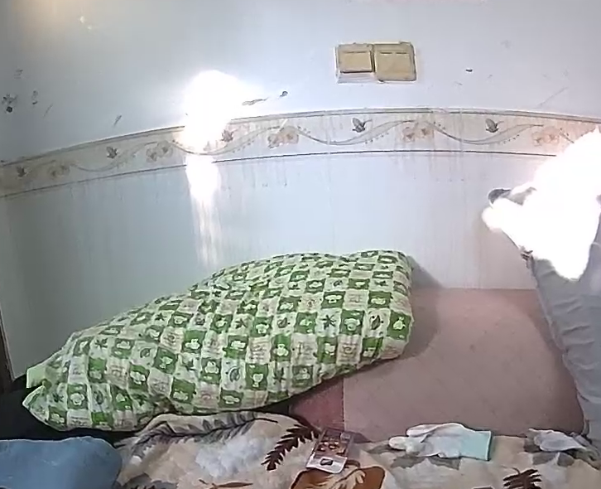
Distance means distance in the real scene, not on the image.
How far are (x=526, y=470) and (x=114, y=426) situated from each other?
67.3 cm

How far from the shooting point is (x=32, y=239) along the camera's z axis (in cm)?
126.1

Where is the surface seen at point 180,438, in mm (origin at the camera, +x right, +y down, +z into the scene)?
(-198, 321, 788)

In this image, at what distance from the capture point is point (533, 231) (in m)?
0.914

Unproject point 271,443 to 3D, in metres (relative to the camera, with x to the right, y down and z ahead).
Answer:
(-0.043, 0.323, 0.784)

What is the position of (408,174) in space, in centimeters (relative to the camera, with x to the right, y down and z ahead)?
(23.7, -15.8, 109.8)

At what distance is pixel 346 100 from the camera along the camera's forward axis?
110.1cm

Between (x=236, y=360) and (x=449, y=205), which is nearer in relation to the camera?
(x=236, y=360)

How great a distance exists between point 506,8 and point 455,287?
664mm

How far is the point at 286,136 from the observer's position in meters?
1.130

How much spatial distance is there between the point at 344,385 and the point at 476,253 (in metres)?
0.461

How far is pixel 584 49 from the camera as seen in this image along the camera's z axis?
3.280 ft

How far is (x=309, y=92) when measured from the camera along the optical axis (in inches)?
43.69

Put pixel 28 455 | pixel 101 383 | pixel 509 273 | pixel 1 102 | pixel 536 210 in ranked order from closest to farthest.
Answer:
pixel 28 455 < pixel 101 383 < pixel 536 210 < pixel 509 273 < pixel 1 102

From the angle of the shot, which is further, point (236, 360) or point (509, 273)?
point (509, 273)

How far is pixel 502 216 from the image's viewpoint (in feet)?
3.322

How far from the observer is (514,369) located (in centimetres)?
81.7

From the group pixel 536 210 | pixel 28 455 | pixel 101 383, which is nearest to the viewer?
pixel 28 455

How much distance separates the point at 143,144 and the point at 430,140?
0.665 m

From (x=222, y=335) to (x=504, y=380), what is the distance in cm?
49.2

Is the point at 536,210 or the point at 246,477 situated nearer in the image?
the point at 246,477

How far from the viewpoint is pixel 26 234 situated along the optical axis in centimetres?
126.1

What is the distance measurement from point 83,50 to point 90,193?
0.386 meters
